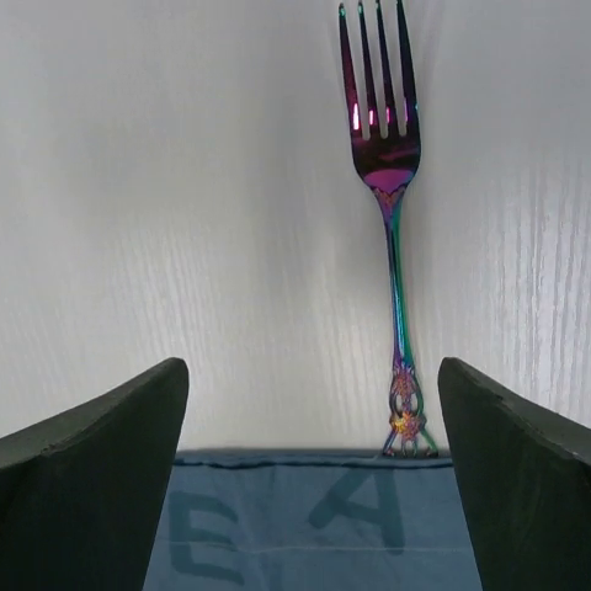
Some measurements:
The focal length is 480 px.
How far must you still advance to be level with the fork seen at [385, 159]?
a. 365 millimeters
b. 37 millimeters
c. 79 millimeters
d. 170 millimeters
c.
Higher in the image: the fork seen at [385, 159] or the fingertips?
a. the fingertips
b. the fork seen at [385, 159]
b.
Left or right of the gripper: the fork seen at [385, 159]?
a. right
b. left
a.
